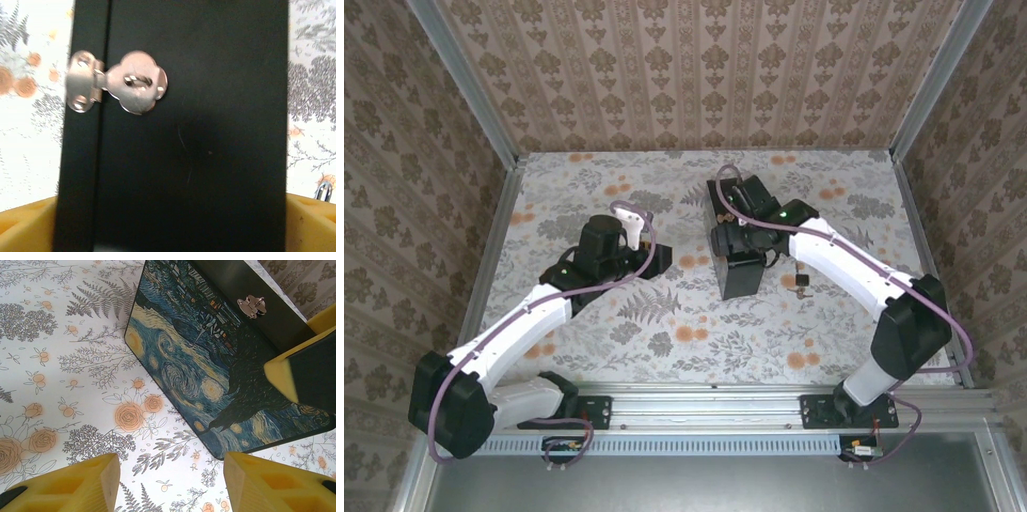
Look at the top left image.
If I wanted my jaws lined up with the silver hasp at (123, 81), how far would I slide sideways? I need it in mm. Roughly is fine. 18 millimeters left
To get the silver hasp at (123, 81) straight ahead of the gripper, up or down in its camera view? up
Along the direction of approach, how far does the silver hasp at (123, 81) lie ahead of the tips? I need it in mm. Roughly is fine. roughly 6 millimeters
